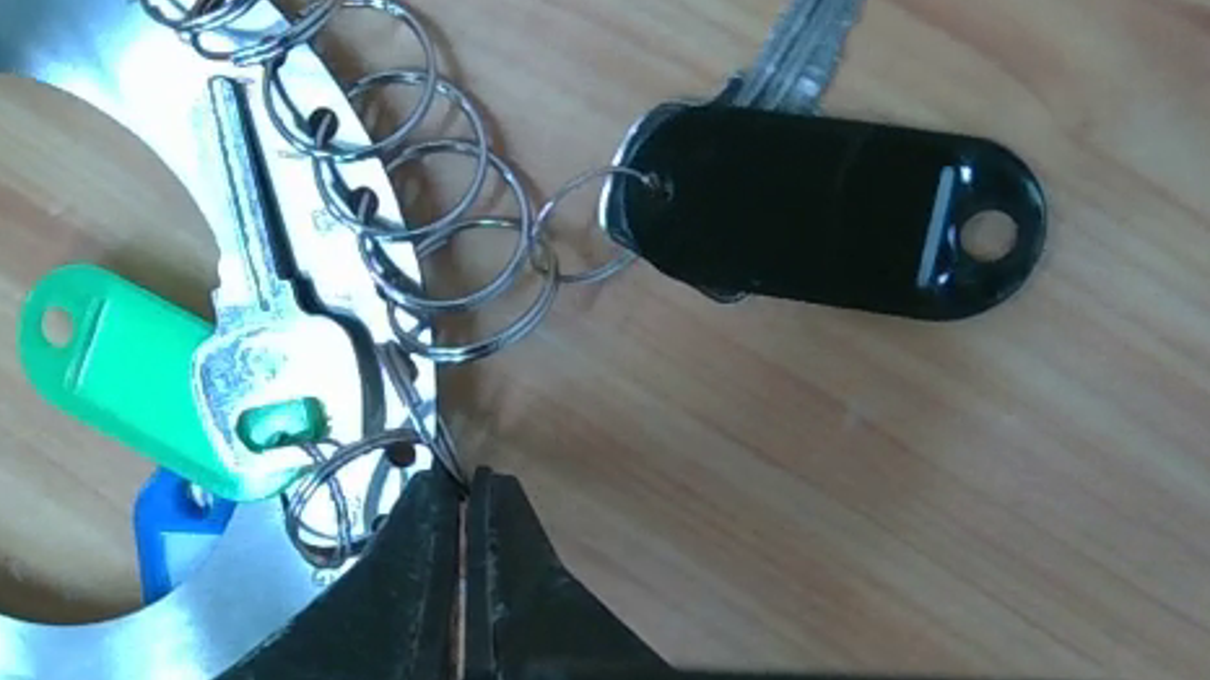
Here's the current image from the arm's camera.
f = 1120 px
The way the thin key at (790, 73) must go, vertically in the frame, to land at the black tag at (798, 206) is down.
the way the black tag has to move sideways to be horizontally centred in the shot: left.
